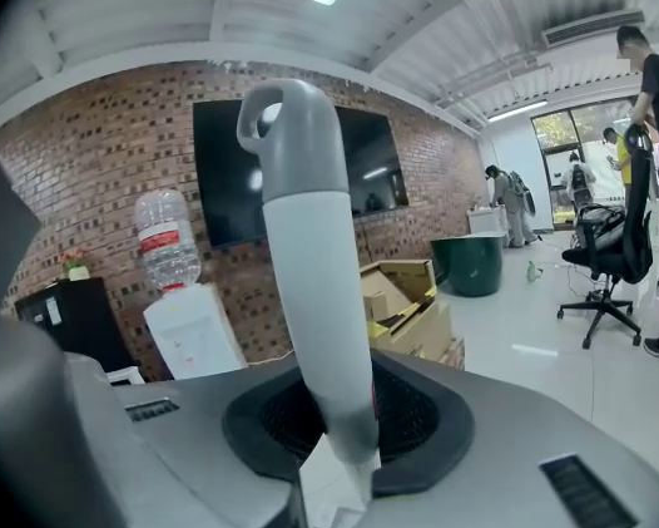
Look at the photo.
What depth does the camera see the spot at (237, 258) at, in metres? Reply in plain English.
The picture puts the spot at (237, 258) at a depth of 1.23 metres.
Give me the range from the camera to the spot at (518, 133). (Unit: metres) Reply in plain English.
The spot at (518, 133) has a depth from the camera of 2.45 metres.
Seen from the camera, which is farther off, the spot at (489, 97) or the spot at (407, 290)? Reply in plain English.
Between the spot at (489, 97) and the spot at (407, 290), the greater distance from the camera belongs to the spot at (489, 97).
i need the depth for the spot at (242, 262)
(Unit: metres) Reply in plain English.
In camera coordinates, the spot at (242, 262) has a depth of 1.25 metres.
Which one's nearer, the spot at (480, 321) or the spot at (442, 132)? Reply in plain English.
Depth-wise, of the spot at (480, 321) and the spot at (442, 132), the nearer is the spot at (480, 321).
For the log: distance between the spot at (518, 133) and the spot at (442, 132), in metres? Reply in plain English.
The 3D distance between the spot at (518, 133) and the spot at (442, 132) comes to 2.30 metres.
